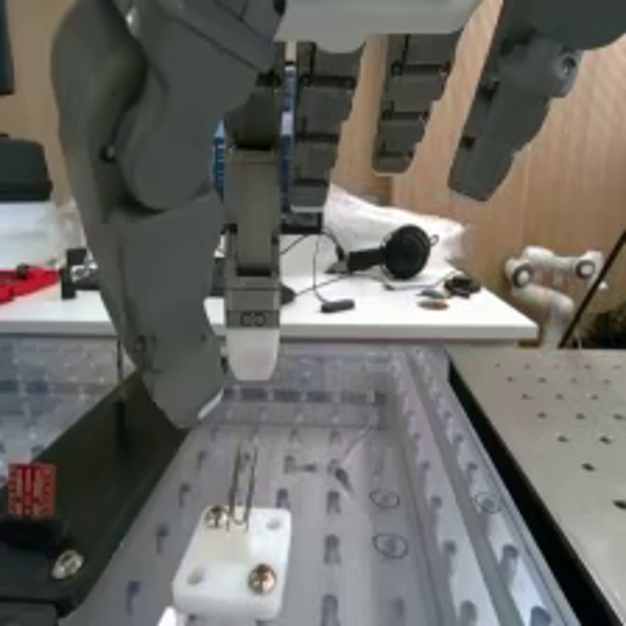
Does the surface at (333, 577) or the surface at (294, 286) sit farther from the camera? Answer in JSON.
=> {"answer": "surface at (294, 286)"}
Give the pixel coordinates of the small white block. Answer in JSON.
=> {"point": [241, 565]}
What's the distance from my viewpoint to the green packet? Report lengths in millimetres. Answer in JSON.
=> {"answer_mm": null}
